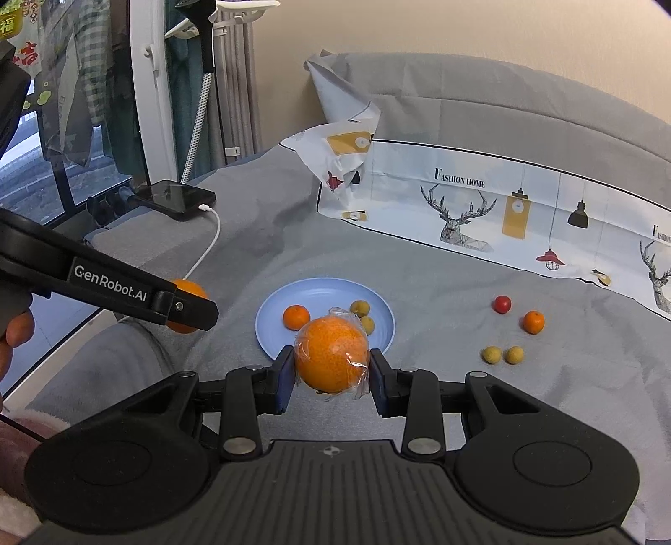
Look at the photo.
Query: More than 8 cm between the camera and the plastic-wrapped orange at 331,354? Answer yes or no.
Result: Yes
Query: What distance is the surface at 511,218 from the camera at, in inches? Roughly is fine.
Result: The range from the camera to the surface at 511,218 is 25 in.
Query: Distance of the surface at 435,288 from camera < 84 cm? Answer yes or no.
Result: Yes
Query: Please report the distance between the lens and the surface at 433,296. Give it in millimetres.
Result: The camera sees the surface at 433,296 at a depth of 505 mm.
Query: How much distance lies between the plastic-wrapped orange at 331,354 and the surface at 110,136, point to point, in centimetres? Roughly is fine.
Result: The real-world distance between the plastic-wrapped orange at 331,354 and the surface at 110,136 is approximately 236 cm.
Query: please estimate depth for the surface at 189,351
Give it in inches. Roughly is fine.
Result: The distance between the lens and the surface at 189,351 is 16 in.
